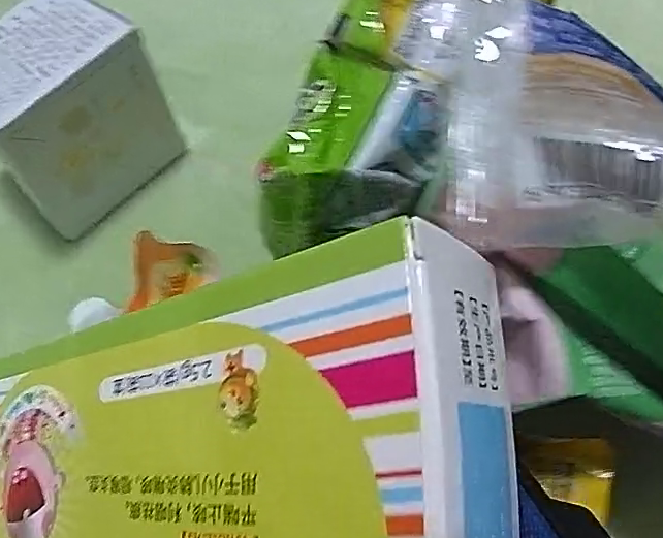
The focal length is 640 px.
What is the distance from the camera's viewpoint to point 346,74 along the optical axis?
137 millimetres

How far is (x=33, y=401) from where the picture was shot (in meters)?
0.125

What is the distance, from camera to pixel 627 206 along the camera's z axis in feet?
0.283

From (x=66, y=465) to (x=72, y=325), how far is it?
0.104 m

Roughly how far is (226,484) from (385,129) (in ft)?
0.248

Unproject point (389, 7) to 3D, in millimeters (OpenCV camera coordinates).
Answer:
(15, -59, 137)

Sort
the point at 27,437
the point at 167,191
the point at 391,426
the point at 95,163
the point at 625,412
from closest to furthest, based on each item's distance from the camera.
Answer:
the point at 391,426 → the point at 625,412 → the point at 27,437 → the point at 95,163 → the point at 167,191

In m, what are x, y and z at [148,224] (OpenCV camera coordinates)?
(-0.069, -0.017, 0.232)

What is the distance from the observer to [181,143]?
0.222 m

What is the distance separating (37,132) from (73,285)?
7.1 cm

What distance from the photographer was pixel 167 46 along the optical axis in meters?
0.285

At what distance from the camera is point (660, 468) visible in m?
0.169

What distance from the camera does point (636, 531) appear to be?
0.161 meters

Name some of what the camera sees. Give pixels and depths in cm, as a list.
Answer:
- green-and-yellow striped medicine box (208, 531): 8.9 cm
- small white box (68, 107): 17.2 cm

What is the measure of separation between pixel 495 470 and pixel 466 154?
4.9 centimetres

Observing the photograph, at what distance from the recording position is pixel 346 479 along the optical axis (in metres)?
0.078

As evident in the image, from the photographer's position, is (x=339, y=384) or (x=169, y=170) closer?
(x=339, y=384)

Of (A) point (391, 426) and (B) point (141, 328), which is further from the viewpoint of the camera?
(B) point (141, 328)
